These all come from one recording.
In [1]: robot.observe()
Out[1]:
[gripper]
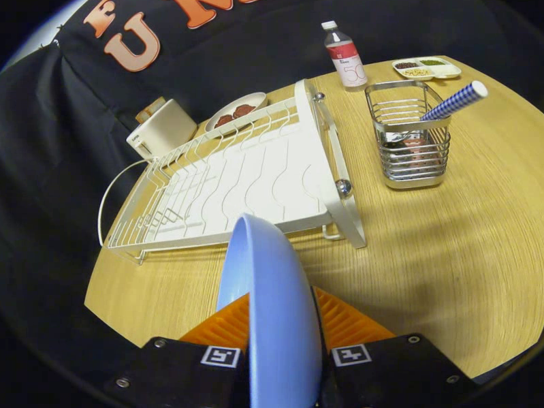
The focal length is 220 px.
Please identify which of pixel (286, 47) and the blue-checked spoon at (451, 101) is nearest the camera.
blue-checked spoon at (451, 101)
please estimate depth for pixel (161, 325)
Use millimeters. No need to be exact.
265
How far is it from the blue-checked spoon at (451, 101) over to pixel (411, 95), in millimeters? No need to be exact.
286
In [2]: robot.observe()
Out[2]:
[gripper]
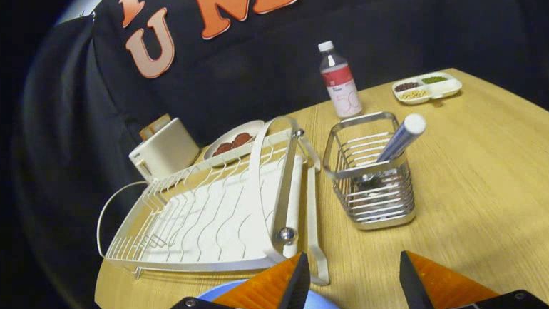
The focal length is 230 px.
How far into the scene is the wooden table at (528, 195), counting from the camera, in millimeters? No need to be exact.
127
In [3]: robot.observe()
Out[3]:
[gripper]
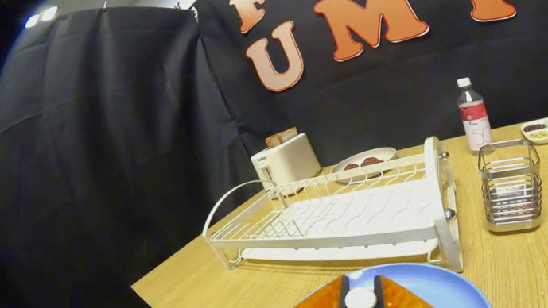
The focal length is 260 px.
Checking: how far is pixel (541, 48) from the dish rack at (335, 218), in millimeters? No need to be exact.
800
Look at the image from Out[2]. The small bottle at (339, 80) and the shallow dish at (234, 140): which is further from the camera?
shallow dish
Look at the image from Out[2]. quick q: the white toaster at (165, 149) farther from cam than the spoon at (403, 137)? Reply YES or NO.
YES
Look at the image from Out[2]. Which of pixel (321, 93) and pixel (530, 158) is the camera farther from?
pixel (321, 93)
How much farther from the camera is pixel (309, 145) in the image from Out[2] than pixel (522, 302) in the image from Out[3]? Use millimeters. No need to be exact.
267
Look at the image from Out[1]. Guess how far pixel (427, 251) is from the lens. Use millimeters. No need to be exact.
170
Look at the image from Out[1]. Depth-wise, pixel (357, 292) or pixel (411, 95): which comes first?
pixel (357, 292)
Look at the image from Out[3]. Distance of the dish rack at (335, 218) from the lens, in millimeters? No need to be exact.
448
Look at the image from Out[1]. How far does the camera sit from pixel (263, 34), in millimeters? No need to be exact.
482
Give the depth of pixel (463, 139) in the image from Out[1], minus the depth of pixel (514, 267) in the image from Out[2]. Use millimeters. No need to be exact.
116
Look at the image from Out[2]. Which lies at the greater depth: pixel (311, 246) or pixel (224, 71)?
pixel (224, 71)
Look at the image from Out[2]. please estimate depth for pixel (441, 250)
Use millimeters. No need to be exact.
154
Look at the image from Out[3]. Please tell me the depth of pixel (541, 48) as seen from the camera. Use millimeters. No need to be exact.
380
